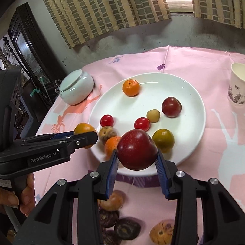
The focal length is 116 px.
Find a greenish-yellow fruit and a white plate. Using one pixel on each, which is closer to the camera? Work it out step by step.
Greenish-yellow fruit: pixel (163, 140), depth ≈ 17.9 cm
White plate: pixel (192, 120), depth ≈ 21.0 cm
Compare the depths: 17.9 < 21.0
Closer: greenish-yellow fruit
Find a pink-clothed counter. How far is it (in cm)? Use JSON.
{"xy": [224, 151], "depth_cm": 16.6}
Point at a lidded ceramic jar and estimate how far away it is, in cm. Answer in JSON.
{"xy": [77, 88], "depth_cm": 33.2}
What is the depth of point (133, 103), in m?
0.29
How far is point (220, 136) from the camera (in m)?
0.18
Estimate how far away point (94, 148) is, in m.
0.22
